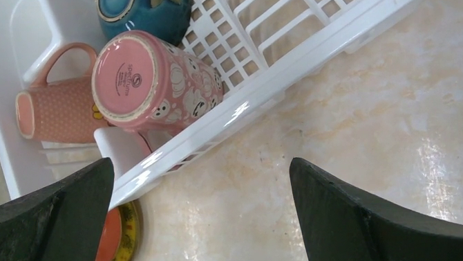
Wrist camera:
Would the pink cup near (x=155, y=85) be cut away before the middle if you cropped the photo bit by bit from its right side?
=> No.
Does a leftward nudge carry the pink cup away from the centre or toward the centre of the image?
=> Away from the centre.
